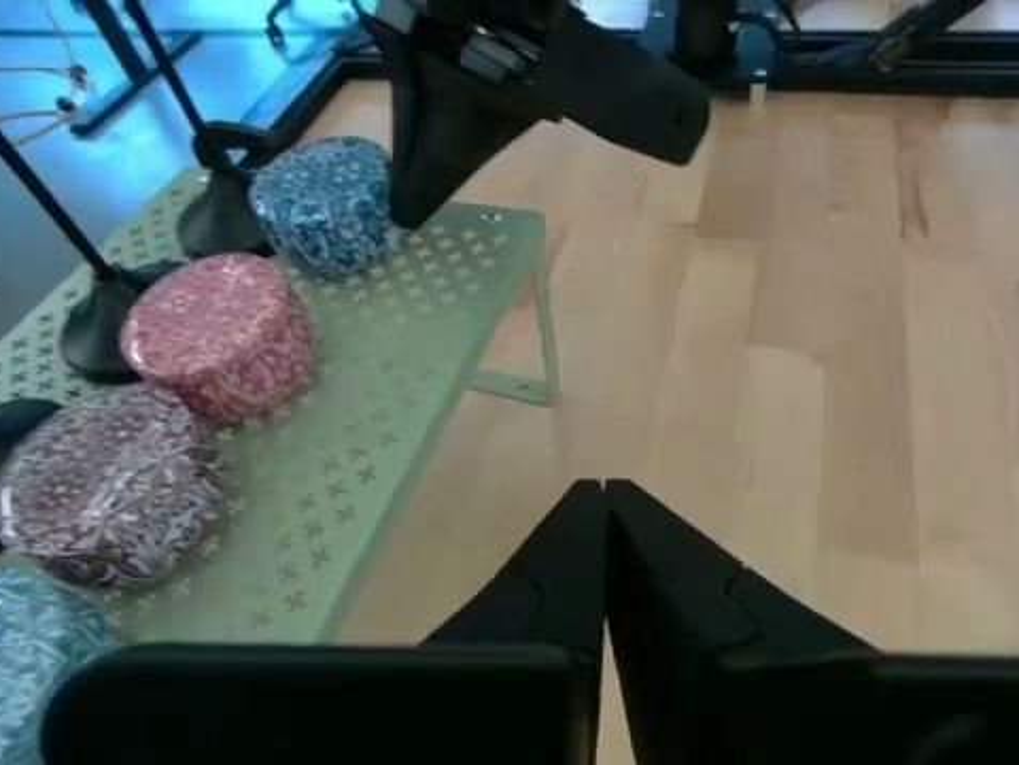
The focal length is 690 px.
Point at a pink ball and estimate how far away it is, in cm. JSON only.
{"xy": [219, 336], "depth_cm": 23.7}
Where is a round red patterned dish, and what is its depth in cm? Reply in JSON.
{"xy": [107, 491], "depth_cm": 20.3}
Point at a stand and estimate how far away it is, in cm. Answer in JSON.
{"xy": [92, 353], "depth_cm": 28.7}
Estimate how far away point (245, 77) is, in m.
2.680
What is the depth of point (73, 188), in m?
2.289
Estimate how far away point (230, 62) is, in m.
2.776
